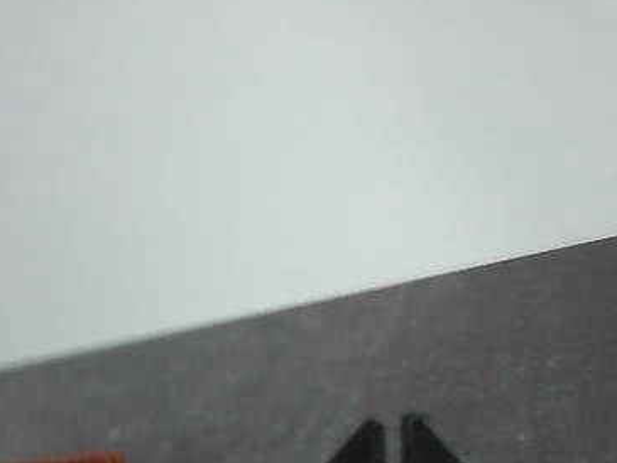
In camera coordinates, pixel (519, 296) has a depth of 68.2 cm.
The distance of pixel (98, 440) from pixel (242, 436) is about 17.3 cm.
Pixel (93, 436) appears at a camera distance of 76.1 cm.
